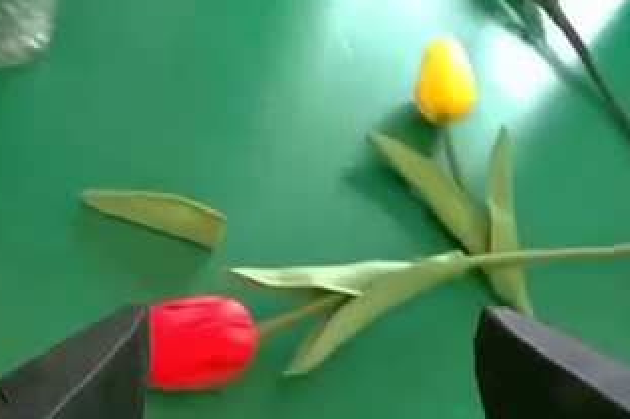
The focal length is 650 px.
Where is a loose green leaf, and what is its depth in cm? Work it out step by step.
Pixel: (158, 218)
Edge pixels: (92, 189), (224, 232)
Size in the image = √((224 - 92)² + (232 - 189)²) = 139 px
Real size ≈ 6.0 cm
Distance from the camera = focal length × real size / size in the image = 650 × 6.0 / 139 = 28.1 cm
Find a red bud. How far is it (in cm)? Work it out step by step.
Pixel: (196, 341)
Edge pixels: (202, 296), (205, 389)
Size in the image = √((205 - 202)² + (389 - 296)²) = 93 px
Real size ≈ 3.4 cm
Distance from the camera = focal length × real size / size in the image = 650 × 3.4 / 93 = 23.8 cm
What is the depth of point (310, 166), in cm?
33.1
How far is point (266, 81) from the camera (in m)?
0.356
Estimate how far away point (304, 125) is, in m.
0.346
